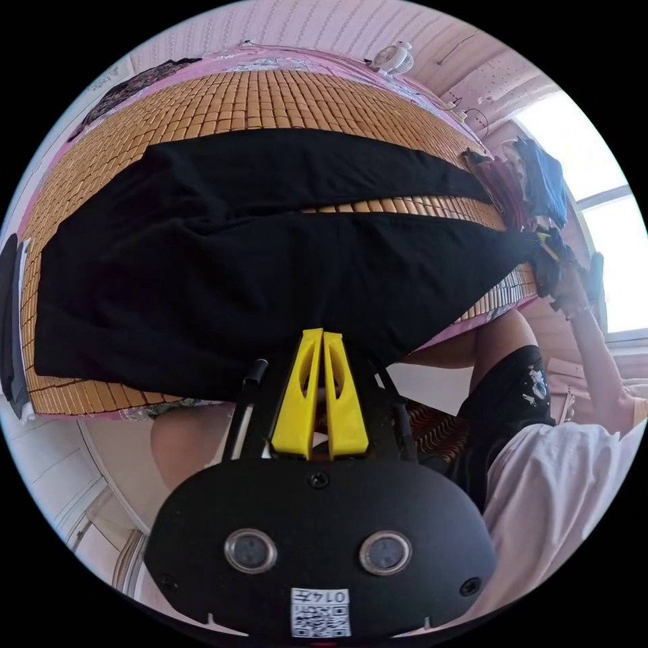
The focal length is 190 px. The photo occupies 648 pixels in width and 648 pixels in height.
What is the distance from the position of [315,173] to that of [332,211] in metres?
0.060

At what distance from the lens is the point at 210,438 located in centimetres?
14.9

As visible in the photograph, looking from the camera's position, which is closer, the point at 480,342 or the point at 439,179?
the point at 439,179

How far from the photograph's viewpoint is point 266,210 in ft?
0.539

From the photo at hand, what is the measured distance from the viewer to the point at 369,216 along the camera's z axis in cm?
19.9

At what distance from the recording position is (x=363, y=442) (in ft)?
0.198

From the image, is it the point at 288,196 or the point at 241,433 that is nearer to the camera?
the point at 241,433

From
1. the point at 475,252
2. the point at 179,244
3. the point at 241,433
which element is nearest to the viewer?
the point at 241,433

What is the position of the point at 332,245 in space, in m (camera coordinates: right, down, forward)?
(0.007, -0.086, 0.182)

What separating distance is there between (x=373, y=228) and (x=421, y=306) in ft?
0.360

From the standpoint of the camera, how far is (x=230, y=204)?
148mm

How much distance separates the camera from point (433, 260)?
226mm

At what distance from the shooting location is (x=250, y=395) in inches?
3.01

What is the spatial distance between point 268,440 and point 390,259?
8.24 inches

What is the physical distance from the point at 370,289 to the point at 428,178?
11.79 inches

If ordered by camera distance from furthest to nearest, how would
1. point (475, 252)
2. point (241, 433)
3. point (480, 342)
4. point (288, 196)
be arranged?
point (480, 342), point (475, 252), point (288, 196), point (241, 433)

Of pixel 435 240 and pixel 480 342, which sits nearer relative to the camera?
pixel 435 240

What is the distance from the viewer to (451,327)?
9.75 inches

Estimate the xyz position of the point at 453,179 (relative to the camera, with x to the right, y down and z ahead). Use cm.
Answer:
(29.4, -34.6, 29.3)

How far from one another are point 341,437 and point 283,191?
0.740 feet

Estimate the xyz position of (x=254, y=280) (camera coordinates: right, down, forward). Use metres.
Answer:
(-0.063, -0.044, 0.157)

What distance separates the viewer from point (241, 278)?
0.503 ft

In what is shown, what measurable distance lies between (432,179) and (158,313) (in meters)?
0.471
